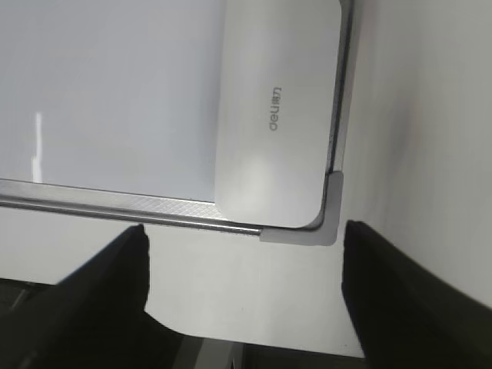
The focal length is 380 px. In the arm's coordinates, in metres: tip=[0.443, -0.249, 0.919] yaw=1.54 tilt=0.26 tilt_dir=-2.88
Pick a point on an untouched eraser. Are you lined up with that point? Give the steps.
Untouched eraser: pixel (278, 108)
Spot straight below the gripper: (253, 185)
Gap right in the image ≈ 0.014 m
Gap up in the image ≈ 0.043 m
Image right, in the arm's axes = (cos(yaw), sin(yaw)) = (cos(1.54), sin(1.54)) = (0.031, 1.000)
Image up, in the arm's axes = (-sin(yaw), cos(yaw)) = (-1.000, 0.031)
Move = gap right × image right + gap up × image up = 0.014 × (0.031, 1.000) + 0.043 × (-1.000, 0.031) = (-0.043, 0.015) m
New position = tip + move = (0.443, -0.249) + (-0.043, 0.015) = (0.400, -0.234) m
Length of the move = √((-0.043)² + 0.015²) = 0.046 m
Lined up (within 0.02 m)? 0.046 ≥ 0.02, so no
